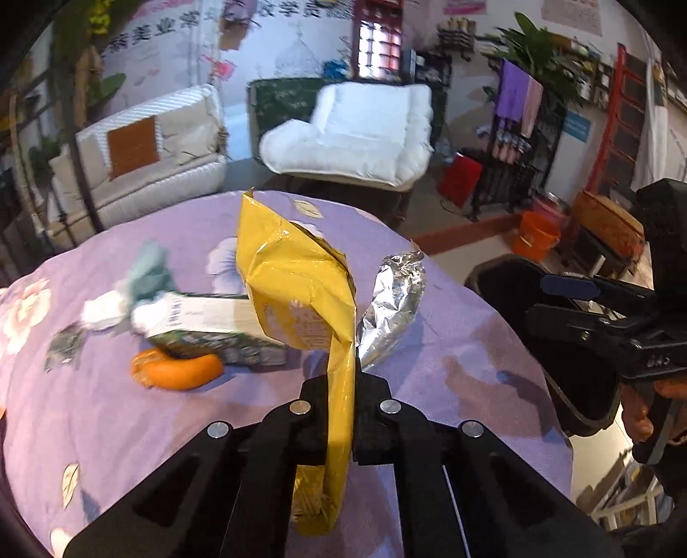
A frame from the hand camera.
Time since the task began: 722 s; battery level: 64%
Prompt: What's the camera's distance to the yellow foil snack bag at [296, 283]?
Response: 10.5 cm

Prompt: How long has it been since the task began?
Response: It has been 722 s since the task began.

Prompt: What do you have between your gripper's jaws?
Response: A crumpled yellow wrapper.

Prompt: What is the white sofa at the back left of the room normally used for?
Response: It is normally used for sitting on.

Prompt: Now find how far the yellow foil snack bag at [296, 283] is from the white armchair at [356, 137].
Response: 152.6 cm

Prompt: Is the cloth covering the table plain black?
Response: No, it isn't.

